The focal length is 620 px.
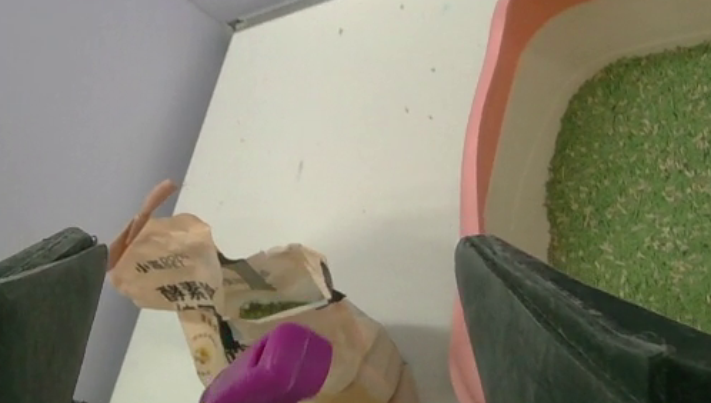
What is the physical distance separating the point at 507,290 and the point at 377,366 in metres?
0.42

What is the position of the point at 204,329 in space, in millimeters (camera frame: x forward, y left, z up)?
(576, 142, -120)

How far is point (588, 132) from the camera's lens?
1.785 feet

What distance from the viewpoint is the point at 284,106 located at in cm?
86.3

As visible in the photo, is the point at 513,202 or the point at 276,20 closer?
the point at 513,202

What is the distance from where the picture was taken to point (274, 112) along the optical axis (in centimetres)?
87.2

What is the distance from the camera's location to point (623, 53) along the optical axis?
54.6 cm

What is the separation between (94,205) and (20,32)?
0.28 m

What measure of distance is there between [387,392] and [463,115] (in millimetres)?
288

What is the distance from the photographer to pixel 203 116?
1057 millimetres

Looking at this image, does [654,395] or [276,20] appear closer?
[654,395]

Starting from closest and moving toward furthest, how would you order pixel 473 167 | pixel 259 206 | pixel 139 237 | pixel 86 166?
1. pixel 473 167
2. pixel 139 237
3. pixel 259 206
4. pixel 86 166

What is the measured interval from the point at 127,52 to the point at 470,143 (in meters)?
0.70

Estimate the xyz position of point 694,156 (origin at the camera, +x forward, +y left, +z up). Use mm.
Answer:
(485, -251, 35)

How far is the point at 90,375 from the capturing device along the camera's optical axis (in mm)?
891

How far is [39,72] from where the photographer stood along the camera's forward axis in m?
0.84

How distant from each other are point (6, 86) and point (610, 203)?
76.6 cm

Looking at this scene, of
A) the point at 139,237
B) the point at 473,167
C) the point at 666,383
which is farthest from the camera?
the point at 139,237

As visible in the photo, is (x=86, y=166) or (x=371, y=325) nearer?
(x=371, y=325)

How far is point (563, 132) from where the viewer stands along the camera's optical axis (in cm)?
55.6

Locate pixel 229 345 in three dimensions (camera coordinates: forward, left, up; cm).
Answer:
(46.4, 9.6, -10.8)

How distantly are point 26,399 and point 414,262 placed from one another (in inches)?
20.96

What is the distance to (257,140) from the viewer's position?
2.868 ft
